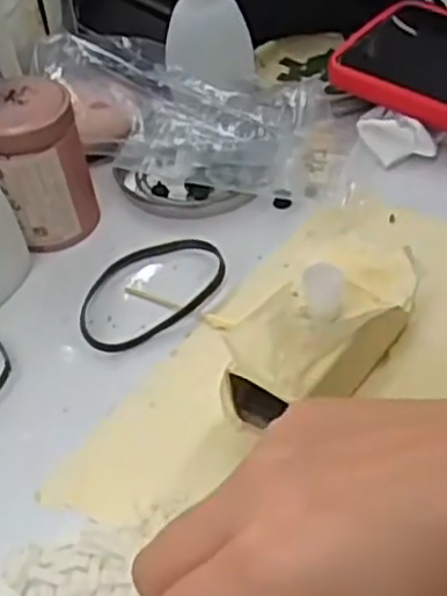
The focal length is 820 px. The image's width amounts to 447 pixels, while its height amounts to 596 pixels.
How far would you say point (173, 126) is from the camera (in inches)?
15.32

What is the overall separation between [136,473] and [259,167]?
159 mm

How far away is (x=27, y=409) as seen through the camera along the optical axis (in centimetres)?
31.4

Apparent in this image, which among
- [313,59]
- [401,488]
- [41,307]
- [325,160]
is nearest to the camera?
[401,488]

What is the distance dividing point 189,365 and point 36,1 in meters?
0.214

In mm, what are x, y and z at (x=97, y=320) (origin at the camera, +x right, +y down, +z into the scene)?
(-53, 9, 345)

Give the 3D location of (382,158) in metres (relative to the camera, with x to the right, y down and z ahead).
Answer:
(0.077, -0.067, 0.399)

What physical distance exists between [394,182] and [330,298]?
0.413 ft

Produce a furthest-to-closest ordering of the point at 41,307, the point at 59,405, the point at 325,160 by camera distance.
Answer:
1. the point at 325,160
2. the point at 41,307
3. the point at 59,405

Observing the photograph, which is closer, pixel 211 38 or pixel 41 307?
pixel 41 307

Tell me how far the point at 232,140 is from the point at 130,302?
93 millimetres

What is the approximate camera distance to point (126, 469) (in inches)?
11.46

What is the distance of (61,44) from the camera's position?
394 mm

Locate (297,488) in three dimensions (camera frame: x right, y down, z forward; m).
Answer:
(0.017, 0.045, 0.195)

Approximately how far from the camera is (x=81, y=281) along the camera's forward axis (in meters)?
0.366

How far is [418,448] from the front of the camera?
20.0cm

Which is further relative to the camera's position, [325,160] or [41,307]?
[325,160]

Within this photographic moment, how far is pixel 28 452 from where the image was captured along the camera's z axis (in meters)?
0.300

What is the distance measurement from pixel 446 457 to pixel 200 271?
0.184 m

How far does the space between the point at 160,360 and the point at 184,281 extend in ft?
0.152

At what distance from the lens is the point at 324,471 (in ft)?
0.648

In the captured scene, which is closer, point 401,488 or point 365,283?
point 401,488

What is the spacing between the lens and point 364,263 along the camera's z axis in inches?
12.00
